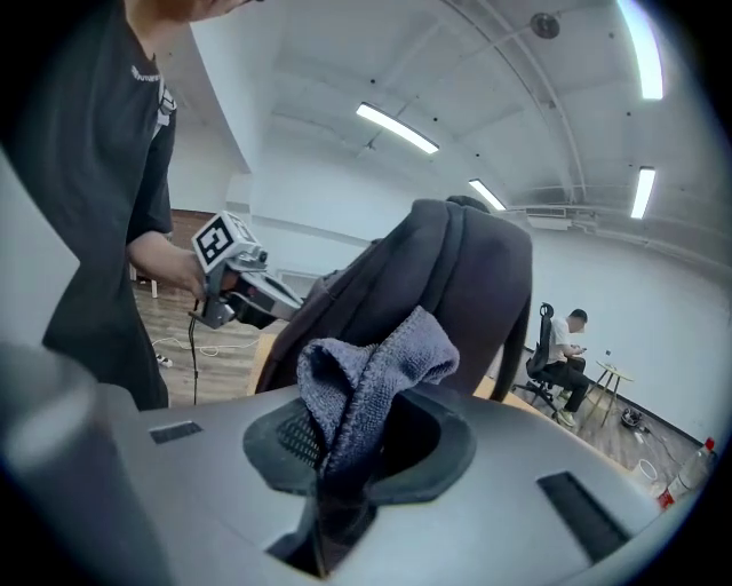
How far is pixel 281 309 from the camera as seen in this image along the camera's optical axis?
22.1cm

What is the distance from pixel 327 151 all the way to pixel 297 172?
27.66 inches

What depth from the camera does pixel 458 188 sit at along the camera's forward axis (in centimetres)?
343.3

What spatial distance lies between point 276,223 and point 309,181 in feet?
3.233

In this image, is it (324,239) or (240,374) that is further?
(324,239)

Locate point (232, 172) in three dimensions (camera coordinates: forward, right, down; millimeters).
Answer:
(2121, -2135, -1947)

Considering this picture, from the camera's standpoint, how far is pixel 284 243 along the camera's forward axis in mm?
2996

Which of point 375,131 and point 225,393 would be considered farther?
point 375,131

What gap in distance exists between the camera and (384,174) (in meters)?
3.255

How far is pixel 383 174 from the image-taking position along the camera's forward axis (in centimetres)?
324.8

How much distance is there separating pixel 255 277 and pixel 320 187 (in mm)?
3347

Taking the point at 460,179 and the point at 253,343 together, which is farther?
the point at 460,179

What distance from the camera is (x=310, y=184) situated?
2.821 meters

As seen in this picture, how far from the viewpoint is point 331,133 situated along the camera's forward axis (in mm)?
2456

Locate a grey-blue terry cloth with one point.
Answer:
(366, 372)

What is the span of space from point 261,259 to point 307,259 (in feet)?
10.384

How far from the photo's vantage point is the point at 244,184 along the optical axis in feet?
7.419

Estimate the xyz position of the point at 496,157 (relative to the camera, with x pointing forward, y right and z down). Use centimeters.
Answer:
(215.7, 239.5, -237.0)
